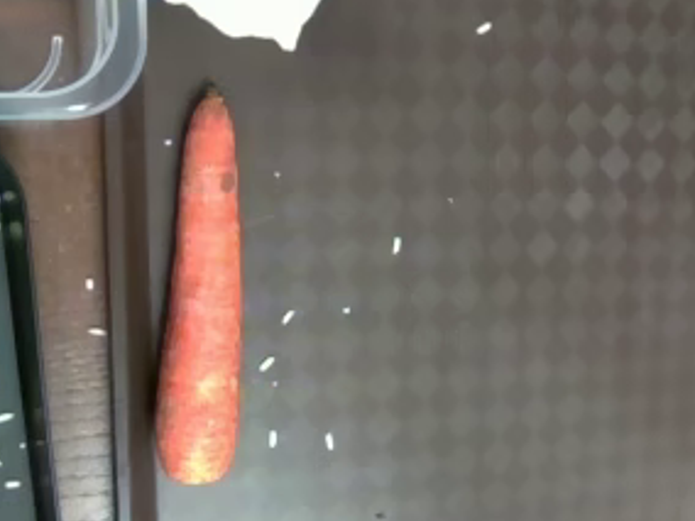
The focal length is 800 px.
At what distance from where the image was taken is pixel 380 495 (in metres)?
0.32

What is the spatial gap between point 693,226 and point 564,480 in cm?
12.9

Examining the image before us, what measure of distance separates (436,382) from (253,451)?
0.08 m

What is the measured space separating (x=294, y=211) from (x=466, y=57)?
3.67 inches

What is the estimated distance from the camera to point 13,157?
0.27m

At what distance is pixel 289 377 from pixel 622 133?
0.18 m

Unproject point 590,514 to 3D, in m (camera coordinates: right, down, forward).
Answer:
(0.110, 0.116, 0.356)

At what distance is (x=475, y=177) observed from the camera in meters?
0.33

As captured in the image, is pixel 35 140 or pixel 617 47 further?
pixel 617 47

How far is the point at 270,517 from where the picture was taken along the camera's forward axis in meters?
0.30

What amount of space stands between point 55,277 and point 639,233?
9.65 inches

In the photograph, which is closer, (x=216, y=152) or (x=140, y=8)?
(x=140, y=8)

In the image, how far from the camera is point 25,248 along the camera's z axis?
0.884 feet

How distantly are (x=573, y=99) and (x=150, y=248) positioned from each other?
185 mm

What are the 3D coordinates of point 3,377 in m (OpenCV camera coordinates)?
(-0.119, 0.041, 0.269)

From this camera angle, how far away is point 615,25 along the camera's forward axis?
34.5cm

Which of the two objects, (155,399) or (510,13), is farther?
(510,13)

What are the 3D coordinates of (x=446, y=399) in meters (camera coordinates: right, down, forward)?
(0.041, 0.058, 0.328)

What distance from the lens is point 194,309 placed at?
27.4 cm

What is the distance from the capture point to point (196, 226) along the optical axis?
277 mm

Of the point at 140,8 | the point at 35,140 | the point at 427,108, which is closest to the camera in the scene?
the point at 140,8

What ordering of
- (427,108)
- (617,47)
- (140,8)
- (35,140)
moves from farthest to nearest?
(617,47)
(427,108)
(35,140)
(140,8)

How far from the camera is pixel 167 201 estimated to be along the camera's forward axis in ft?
0.94
